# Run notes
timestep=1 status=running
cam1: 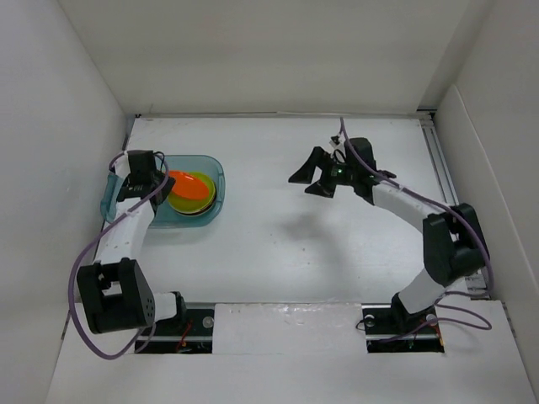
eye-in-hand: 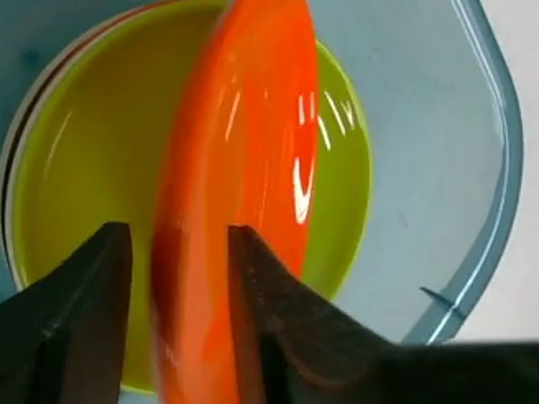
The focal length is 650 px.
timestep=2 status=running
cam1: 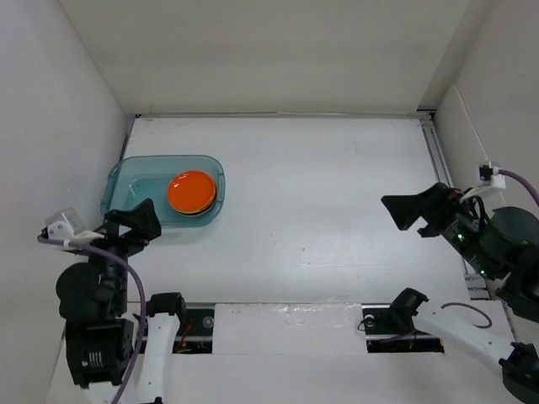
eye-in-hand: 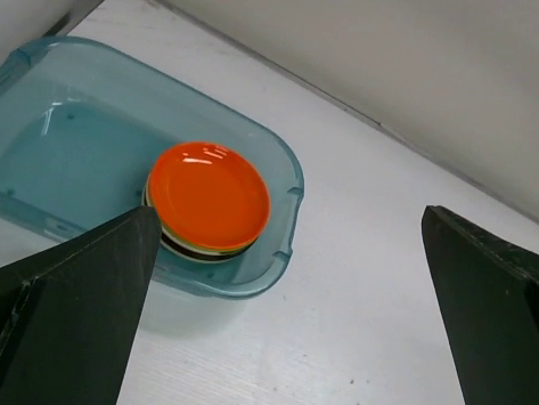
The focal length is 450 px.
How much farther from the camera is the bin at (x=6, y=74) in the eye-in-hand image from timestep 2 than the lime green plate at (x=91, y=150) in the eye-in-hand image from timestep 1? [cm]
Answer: 24
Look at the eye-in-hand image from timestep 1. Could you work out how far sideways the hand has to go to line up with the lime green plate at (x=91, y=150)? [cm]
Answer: 3 left
